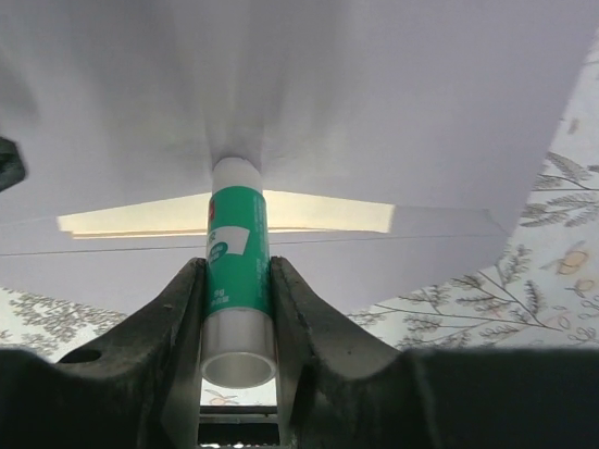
The real-world width of the green-and-white glue stick is close to 1.7 cm.
Seen from the camera, the green-and-white glue stick lies at a depth of 11.5 cm.
